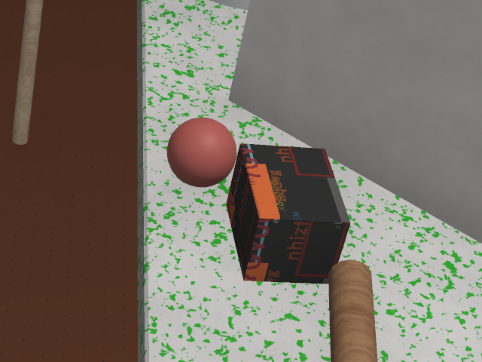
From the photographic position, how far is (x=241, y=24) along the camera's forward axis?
0.967m

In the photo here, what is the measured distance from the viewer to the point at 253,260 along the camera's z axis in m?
0.722

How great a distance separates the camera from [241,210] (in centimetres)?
74.5

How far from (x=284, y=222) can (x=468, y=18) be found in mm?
164

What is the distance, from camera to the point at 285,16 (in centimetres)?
82.3

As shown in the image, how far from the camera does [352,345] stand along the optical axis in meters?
0.669

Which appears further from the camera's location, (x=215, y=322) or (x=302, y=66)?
(x=302, y=66)

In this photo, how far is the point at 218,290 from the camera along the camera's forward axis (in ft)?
2.365

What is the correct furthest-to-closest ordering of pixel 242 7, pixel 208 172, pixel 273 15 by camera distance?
pixel 242 7, pixel 273 15, pixel 208 172

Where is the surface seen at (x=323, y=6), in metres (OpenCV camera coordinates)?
(0.051, -0.109, 0.802)

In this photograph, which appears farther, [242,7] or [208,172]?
[242,7]

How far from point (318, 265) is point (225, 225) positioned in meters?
0.068

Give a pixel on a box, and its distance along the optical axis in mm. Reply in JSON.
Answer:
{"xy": [286, 214], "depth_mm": 710}

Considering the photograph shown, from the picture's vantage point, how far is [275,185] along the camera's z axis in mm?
729

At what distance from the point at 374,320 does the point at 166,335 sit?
0.372ft

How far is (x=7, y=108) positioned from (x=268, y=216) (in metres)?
1.729

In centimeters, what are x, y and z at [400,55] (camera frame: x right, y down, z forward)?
(9.7, -7.6, 78.3)

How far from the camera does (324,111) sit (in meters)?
0.835
